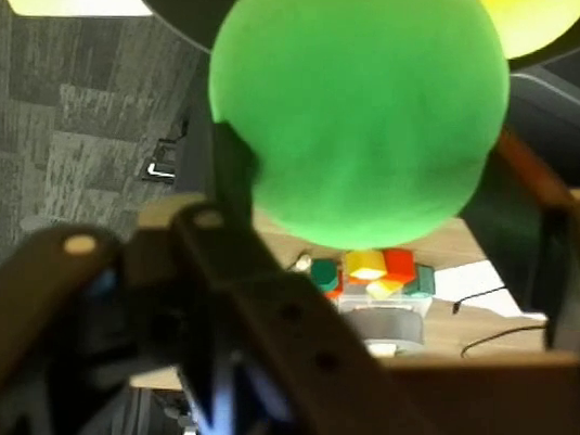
Looking through the camera, the point at (116, 180) is about 2.07m away.
Out of the point at (563, 318) and the point at (397, 213), closest to the camera is the point at (563, 318).
The z-distance from the camera to the point at (41, 207) is 2.24m.
The point at (41, 207) lies at a distance from the point at (563, 318) of about 2.25m.
The image puts the point at (98, 180) at a depth of 2.08m.
The distance between the lens and the point at (41, 84) is 1.71m.
Seen from the camera, the point at (102, 331) lies at a depth of 0.12m.
